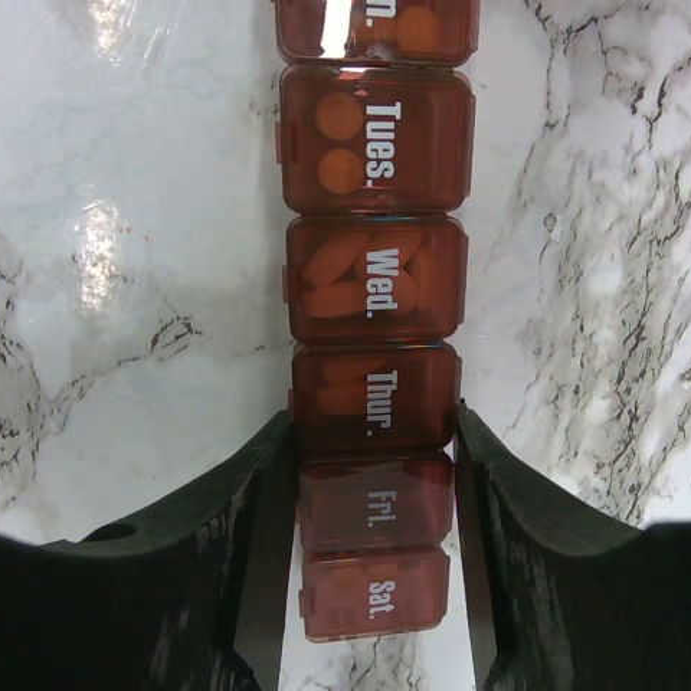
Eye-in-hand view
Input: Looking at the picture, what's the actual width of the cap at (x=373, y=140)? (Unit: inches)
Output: 1.1 inches
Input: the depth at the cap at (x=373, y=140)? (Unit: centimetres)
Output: 11.3 centimetres
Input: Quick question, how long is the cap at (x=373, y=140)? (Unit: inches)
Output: 1.6 inches
